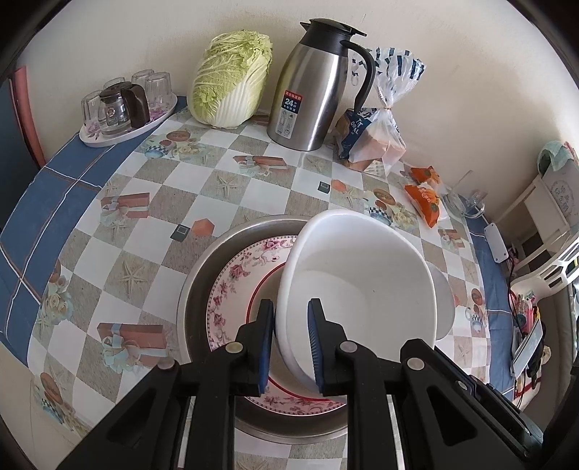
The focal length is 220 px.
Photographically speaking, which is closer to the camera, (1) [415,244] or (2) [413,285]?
(2) [413,285]

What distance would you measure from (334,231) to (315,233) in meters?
0.019

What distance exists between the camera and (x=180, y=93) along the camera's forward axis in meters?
0.448

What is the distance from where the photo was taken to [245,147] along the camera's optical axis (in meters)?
0.385

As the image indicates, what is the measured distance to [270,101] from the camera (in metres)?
0.447

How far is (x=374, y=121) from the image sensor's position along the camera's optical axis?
33.6cm

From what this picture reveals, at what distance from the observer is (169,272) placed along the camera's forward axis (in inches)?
9.48

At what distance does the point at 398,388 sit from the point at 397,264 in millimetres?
100

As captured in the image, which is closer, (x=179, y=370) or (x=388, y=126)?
(x=179, y=370)

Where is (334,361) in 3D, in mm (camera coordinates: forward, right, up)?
(73, 17, -41)

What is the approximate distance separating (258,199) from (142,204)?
0.180 m

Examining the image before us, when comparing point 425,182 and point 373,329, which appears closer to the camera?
point 373,329

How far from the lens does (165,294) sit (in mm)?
226

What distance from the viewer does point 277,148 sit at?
408mm

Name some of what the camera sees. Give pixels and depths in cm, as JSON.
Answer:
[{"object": "checked tablecloth", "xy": [235, 188], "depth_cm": 32.8}, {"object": "floral plate", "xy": [235, 289], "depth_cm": 21.2}, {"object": "large white bowl", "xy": [362, 286], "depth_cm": 16.6}, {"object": "round steel pan", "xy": [195, 286], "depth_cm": 18.6}]

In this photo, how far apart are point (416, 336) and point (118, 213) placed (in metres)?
0.382

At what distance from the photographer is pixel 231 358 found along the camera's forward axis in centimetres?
7.1

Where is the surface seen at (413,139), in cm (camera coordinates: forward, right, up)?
(46.4, 32.7, 28.7)
